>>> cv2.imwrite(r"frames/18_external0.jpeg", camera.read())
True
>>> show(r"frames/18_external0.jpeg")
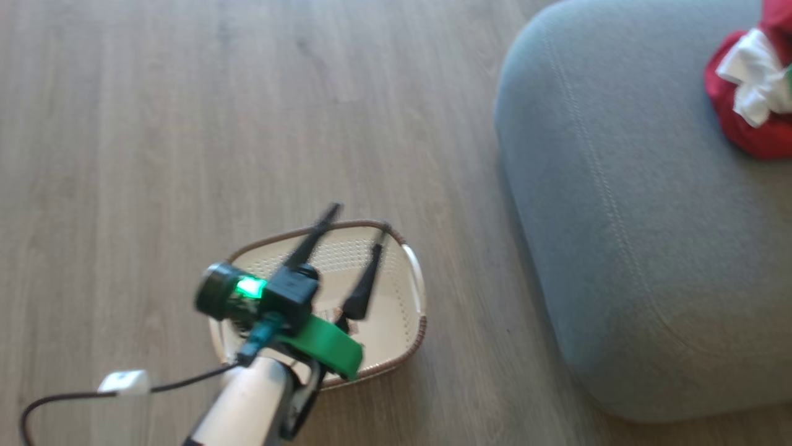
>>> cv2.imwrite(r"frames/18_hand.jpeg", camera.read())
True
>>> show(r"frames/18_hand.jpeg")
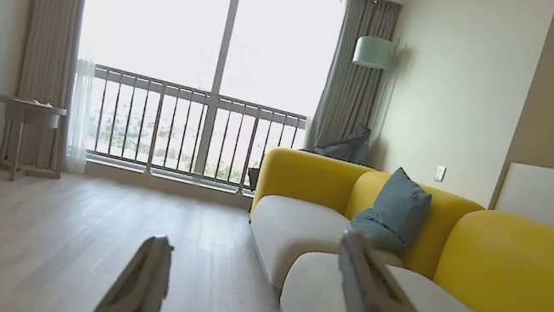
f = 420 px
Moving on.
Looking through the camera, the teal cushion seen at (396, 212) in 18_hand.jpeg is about 1.7 m away.
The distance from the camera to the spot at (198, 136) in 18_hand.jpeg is 3.5 m.
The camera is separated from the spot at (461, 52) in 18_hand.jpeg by 2.4 m.
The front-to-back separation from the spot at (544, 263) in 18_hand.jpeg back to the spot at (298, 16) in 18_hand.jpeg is 2.4 m.
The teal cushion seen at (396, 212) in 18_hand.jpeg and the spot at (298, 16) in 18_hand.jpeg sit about 2.3 m from each other.
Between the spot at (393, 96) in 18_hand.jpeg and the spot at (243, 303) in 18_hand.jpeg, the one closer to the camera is the spot at (243, 303) in 18_hand.jpeg.
